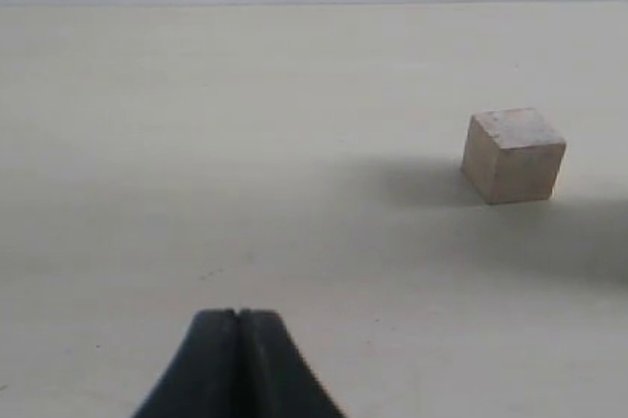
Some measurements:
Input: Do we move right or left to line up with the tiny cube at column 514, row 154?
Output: right
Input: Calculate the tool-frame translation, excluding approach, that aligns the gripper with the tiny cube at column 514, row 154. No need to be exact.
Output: 0.15 m to the right and 0.06 m down
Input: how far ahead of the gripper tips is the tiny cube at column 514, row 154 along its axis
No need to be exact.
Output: 0.29 m
